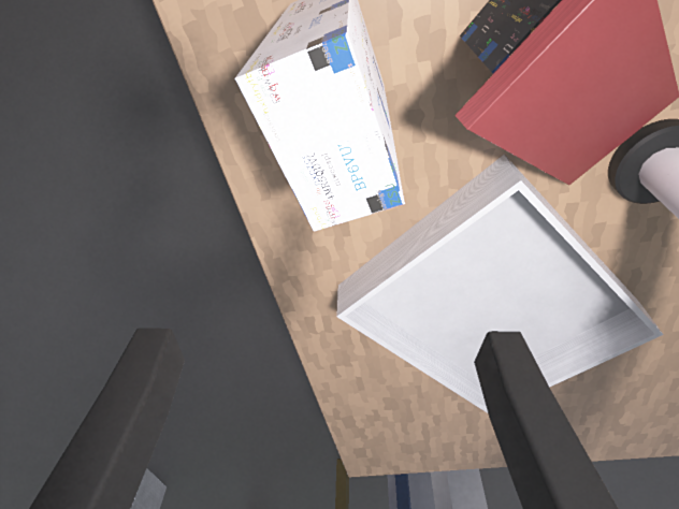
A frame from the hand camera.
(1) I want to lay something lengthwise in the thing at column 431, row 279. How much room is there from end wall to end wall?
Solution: 310 millimeters
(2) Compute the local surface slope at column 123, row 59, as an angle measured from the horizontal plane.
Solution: 0 deg
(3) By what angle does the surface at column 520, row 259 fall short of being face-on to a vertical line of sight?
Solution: 0 deg
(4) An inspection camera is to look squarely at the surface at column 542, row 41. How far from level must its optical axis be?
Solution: 36 deg
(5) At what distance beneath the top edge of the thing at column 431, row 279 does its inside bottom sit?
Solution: 51 millimeters
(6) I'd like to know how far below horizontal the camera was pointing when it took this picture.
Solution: 51 deg
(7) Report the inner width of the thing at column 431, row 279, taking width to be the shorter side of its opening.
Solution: 251 millimeters
